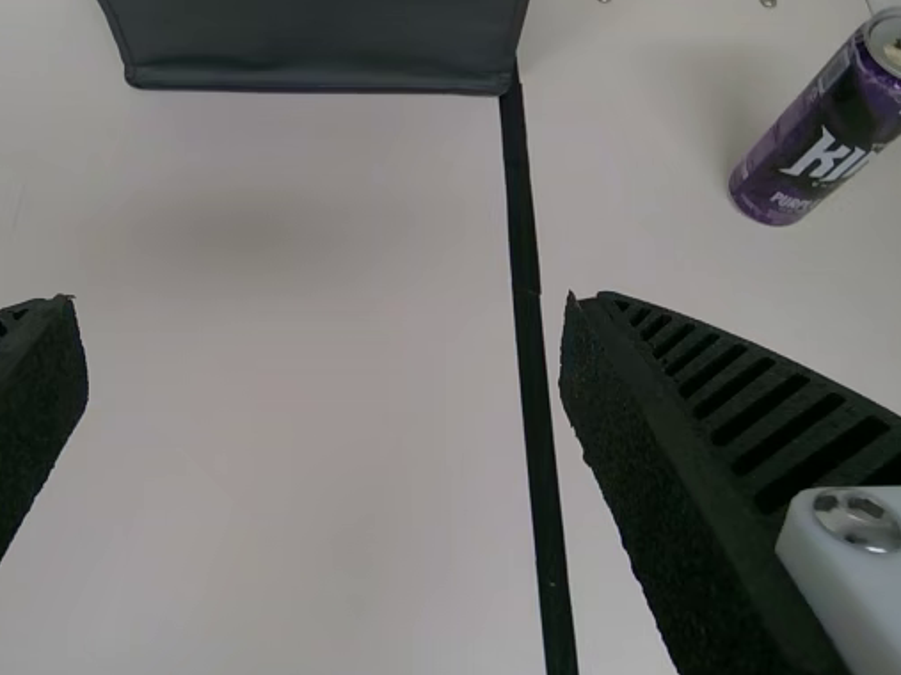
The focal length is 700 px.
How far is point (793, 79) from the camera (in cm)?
55.2
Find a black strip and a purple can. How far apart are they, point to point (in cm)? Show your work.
Black strip: pixel (558, 635), depth ≈ 38.2 cm
Purple can: pixel (878, 84), depth ≈ 36.8 cm
Offset in the image plane ≈ 34.4 cm
Depth offset = 38.2 - 36.8 = 1.4 cm
Straight-line distance = √(offset in the image plane² + depth offset²) = √(34.4² + 1.4²) = 34.4 cm
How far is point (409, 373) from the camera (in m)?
0.444
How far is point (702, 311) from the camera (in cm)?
46.6
